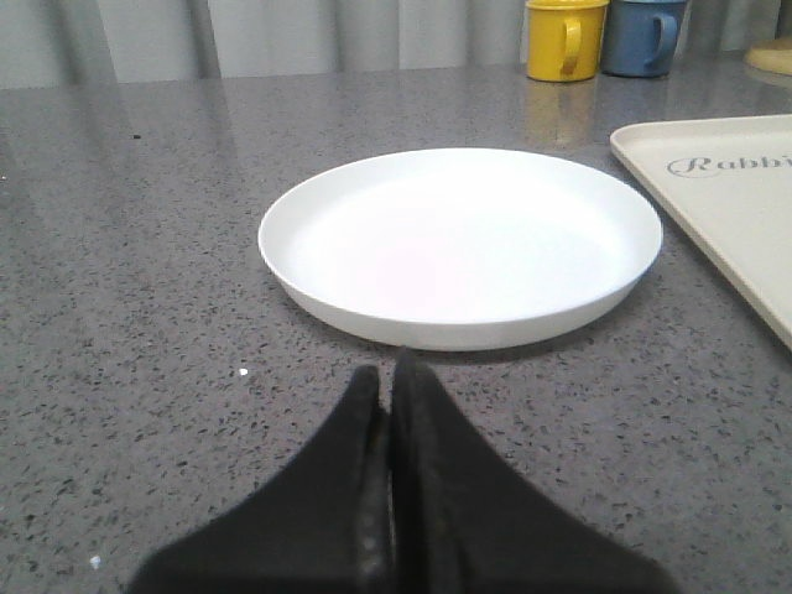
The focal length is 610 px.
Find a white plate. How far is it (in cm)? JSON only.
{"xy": [460, 243], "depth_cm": 30.6}
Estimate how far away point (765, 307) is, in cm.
23.1
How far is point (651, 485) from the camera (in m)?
0.17
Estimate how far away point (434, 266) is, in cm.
28.7
